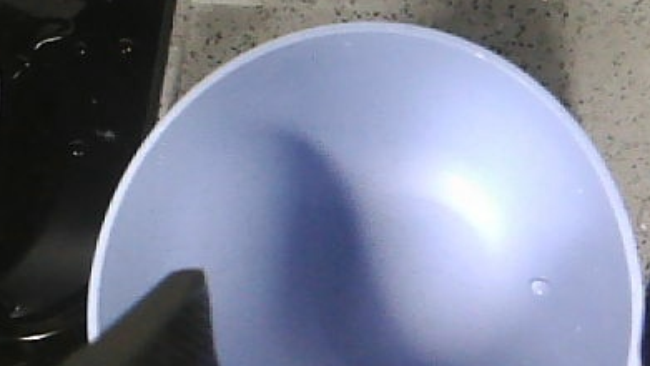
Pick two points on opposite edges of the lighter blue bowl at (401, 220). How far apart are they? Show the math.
Physical span: about 14.6 cm
Opposite edges: (93, 269), (637, 269)
Span in the image = 637 - 93 = 544 px
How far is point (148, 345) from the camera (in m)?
0.09
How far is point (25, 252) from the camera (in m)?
0.31
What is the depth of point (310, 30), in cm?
23.0
